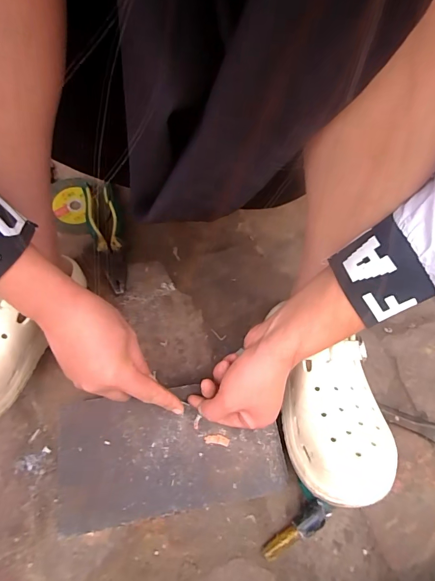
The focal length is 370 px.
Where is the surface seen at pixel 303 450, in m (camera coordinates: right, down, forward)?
(0.083, 0.155, 0.353)

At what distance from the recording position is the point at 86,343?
0.313 meters

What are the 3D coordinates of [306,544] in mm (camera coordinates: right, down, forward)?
(98, 278, 400)

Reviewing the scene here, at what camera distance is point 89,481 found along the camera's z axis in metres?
0.348

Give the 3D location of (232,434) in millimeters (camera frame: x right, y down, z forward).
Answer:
(16, 151, 384)

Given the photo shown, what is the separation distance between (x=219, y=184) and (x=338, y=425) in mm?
245

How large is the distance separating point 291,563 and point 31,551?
10.58 inches

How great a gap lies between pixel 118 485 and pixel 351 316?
0.268 m

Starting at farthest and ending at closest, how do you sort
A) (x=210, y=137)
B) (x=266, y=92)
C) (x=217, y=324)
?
1. (x=217, y=324)
2. (x=210, y=137)
3. (x=266, y=92)

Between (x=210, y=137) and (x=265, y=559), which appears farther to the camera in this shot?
(x=265, y=559)

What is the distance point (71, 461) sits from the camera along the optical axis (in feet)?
1.161

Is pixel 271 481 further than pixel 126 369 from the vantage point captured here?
Yes

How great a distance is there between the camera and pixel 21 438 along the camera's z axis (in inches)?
16.27

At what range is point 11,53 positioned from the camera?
22.4 centimetres

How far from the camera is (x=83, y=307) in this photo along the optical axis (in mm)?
315

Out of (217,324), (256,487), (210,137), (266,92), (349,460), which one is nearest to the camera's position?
(266,92)

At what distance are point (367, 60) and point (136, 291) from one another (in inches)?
15.51

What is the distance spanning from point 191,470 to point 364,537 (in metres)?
0.217

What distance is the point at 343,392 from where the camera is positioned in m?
0.368

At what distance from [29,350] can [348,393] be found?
0.338 meters

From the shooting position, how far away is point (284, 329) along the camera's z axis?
313mm

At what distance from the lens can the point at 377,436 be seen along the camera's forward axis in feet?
1.133

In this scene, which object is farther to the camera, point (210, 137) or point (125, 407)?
point (125, 407)
